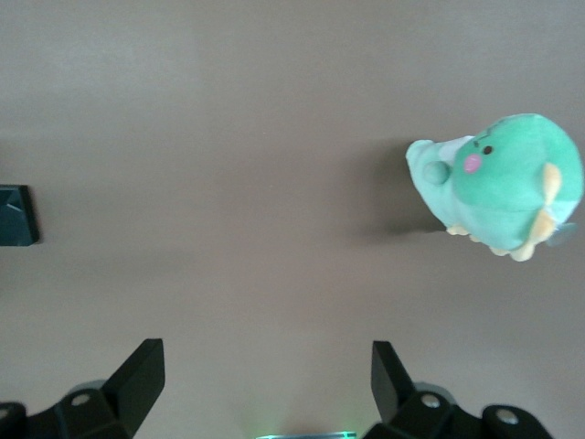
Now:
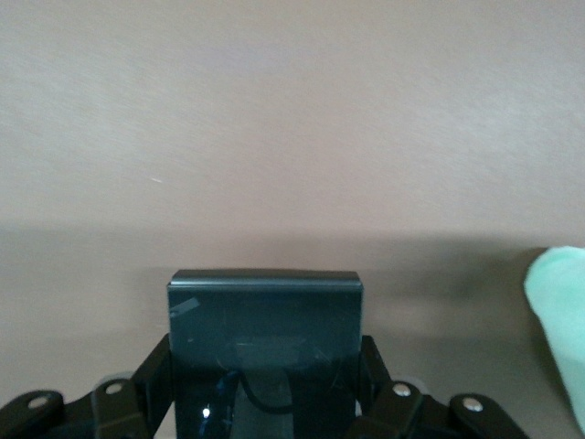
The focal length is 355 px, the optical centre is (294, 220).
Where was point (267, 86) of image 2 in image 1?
[299, 92]
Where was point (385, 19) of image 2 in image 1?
[340, 59]
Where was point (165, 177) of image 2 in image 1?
[267, 132]
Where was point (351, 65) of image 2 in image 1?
[329, 79]
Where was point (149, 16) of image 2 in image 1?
[254, 73]
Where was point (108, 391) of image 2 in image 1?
on the gripper
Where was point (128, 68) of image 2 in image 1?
[249, 93]
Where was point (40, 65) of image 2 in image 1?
[219, 97]
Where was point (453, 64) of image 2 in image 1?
[369, 72]
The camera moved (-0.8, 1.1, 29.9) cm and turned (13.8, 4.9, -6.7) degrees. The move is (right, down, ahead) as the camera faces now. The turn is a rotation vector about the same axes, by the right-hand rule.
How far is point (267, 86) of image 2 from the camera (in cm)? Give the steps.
In image 1: (299, 92)
Lens distortion: small
With the camera's turn undone = (299, 92) rotated by (-13.8, -4.9, 6.7) degrees = (278, 182)
Parallax in y = 182 - 86 = 96 px
Pixels from centre = 182 - 220 = -38 px
Depth = (focal length * move down - pixels from centre * move ahead) / parallax = (355 * 1.1 - (-38) * 29.9) / 96 = (390.5 - (-1136.2)) / 96 = 1526.7 / 96 = 15.9 cm
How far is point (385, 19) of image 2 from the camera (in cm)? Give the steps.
In image 1: (340, 59)
Lens distortion: small
With the camera's turn undone = (340, 59) rotated by (-13.8, -4.9, 6.7) degrees = (319, 158)
Parallax in y = 158 - 19 = 139 px
Pixels from centre = 158 - 220 = -62 px
Depth = (focal length * move down - pixels from centre * move ahead) / parallax = (355 * 1.1 - (-62) * 29.9) / 139 = (390.5 - (-1853.8)) / 139 = 2244.3 / 139 = 16.1 cm
